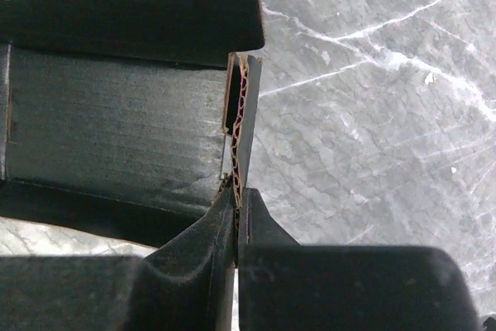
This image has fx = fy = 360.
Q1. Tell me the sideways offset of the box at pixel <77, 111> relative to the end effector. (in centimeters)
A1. Left 9.1 centimetres

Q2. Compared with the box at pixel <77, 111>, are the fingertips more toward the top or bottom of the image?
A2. Bottom

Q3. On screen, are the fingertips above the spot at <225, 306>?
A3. Yes

